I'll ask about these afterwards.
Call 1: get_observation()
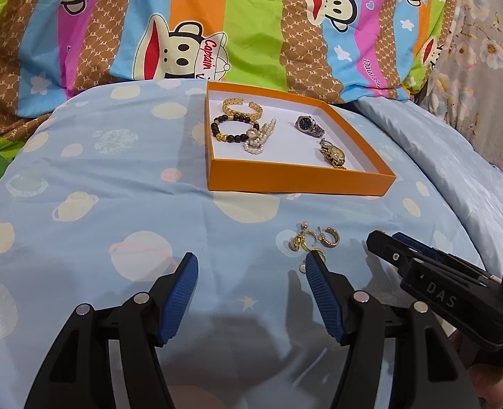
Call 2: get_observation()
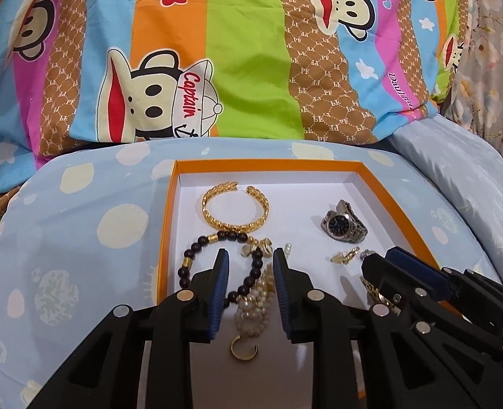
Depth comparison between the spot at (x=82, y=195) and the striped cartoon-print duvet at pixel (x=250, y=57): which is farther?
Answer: Looks like the striped cartoon-print duvet at pixel (x=250, y=57).
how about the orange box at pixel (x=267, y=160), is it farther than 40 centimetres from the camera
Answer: no
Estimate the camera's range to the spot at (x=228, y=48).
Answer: I'd estimate 29.6 centimetres.
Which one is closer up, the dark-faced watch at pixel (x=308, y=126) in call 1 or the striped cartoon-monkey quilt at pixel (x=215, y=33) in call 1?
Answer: The dark-faced watch, by the look of it.
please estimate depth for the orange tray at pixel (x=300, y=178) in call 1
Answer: I'd estimate 18.3 centimetres.
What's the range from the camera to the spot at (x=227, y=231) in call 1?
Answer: 15.8 centimetres or so.
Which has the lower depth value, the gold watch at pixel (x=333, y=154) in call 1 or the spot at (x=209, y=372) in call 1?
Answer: It looks like the spot at (x=209, y=372) in call 1 is nearer.
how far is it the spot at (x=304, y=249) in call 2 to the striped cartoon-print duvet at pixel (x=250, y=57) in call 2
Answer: They're about 31.8 centimetres apart.
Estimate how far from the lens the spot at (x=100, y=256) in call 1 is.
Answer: 11.8 centimetres from the camera.
